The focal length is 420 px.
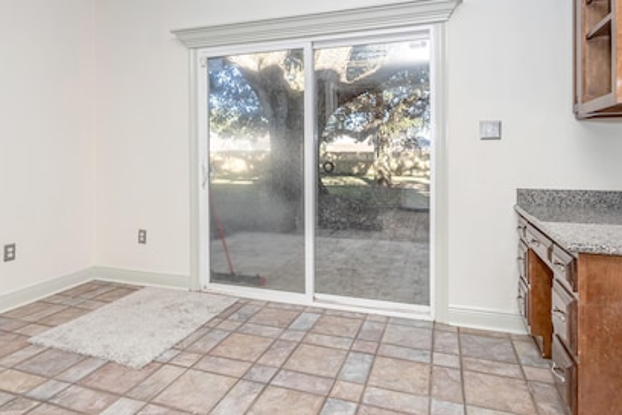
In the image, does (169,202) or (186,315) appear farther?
(169,202)

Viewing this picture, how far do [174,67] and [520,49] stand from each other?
2.61 m

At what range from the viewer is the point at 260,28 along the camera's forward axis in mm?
3051

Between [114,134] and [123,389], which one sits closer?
[123,389]

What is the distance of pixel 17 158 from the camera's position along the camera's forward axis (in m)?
3.08

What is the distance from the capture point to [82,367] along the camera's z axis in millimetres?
2264

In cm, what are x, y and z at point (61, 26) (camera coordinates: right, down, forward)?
(-210, -153, 334)

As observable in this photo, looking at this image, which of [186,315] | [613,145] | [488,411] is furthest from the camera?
[186,315]

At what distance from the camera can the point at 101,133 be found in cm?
369

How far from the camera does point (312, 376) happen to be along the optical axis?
2203 mm

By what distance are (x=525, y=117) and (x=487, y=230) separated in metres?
0.76

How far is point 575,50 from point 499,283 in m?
1.49

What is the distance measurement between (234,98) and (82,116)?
146 centimetres

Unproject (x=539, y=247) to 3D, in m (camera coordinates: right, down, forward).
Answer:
(1.10, 0.18, 2.05)

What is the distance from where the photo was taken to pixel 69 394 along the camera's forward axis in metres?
2.02

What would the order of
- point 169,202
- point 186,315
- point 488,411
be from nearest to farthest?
point 488,411 < point 186,315 < point 169,202

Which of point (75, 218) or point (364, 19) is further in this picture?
point (75, 218)

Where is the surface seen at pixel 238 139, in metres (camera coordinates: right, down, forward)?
(-0.60, -0.56, 3.31)

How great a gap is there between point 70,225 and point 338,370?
104 inches

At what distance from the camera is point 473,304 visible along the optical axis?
2836 millimetres

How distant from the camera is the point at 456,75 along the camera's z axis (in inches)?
107

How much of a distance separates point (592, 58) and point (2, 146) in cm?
381

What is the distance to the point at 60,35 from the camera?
10.9 ft
